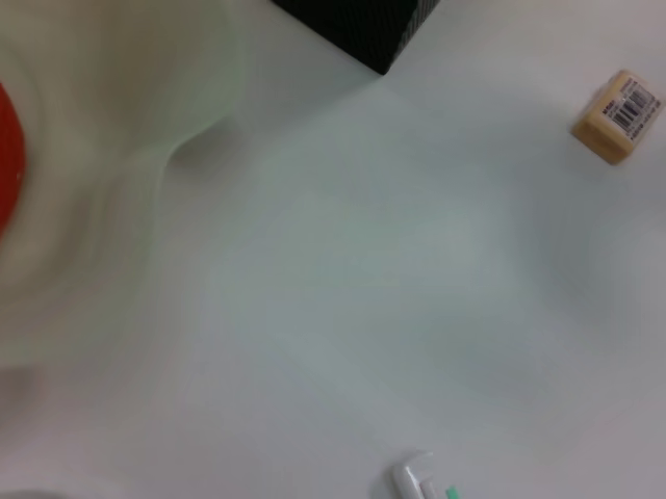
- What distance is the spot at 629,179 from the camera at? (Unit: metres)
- The spot at 629,179 sits about 0.249 metres away.
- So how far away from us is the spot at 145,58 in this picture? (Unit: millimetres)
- Estimated at 206 millimetres.
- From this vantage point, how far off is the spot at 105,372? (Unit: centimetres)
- I'd estimate 19.6 centimetres.
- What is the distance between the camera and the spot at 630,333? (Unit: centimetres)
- Maybe 22.8 centimetres.
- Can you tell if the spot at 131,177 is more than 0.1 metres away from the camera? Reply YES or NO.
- YES
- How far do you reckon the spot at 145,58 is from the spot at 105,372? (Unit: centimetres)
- 10.0 centimetres or so.
